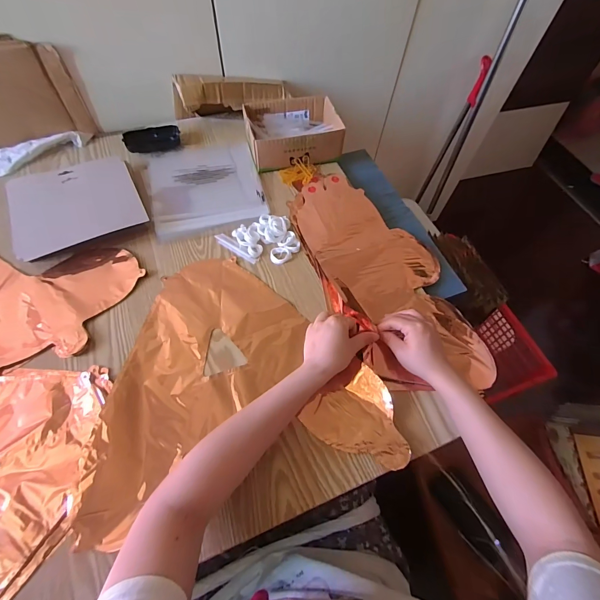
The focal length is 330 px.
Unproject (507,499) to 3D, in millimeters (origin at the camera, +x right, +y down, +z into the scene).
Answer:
(237, 227, 375)

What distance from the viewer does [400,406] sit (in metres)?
0.464

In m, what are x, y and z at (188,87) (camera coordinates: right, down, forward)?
(-0.226, -0.433, 0.669)

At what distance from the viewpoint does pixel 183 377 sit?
0.466m

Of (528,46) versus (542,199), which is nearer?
(528,46)

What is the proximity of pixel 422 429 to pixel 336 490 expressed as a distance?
141 mm

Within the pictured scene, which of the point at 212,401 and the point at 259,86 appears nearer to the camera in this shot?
the point at 212,401

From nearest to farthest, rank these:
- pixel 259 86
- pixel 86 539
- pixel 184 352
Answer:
pixel 86 539 < pixel 184 352 < pixel 259 86

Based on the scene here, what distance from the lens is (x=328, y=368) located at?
1.366 ft

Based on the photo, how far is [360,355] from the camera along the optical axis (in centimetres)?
47.2

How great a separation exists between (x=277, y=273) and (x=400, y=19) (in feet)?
2.311

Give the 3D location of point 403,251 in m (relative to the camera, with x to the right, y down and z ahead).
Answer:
(0.179, -0.084, 0.567)

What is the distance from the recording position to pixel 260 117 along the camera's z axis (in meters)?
0.690

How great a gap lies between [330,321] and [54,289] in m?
0.442

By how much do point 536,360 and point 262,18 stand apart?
974 mm

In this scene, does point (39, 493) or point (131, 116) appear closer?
point (39, 493)

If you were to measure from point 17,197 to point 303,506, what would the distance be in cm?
67.4

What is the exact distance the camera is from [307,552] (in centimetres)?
50.3

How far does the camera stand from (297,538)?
1.701 feet

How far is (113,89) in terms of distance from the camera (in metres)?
0.783

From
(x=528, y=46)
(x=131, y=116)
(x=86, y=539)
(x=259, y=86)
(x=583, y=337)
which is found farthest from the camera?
(x=583, y=337)

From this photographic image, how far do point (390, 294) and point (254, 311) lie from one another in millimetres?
221

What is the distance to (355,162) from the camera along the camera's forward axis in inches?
28.76
